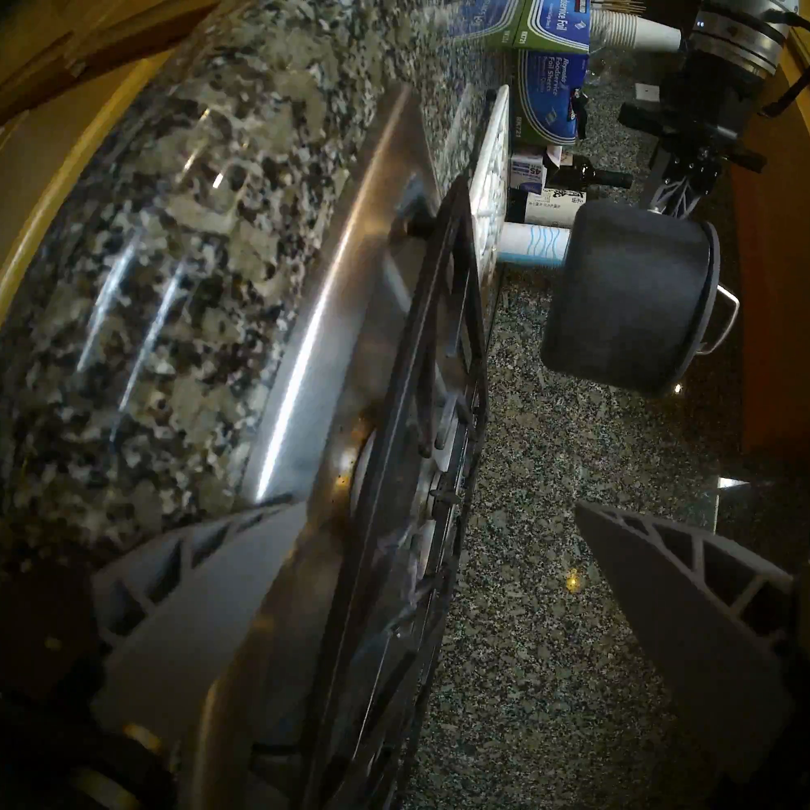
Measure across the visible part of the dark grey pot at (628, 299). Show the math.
Real size ≈ 13.5 cm
Opposite edges: (622, 389), (666, 215)
Apparent size = sqrt((666 - 622)^2 + (389 - 215)^2) = 179 px
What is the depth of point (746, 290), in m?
0.660
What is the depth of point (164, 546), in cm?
7.1
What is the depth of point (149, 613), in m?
0.058
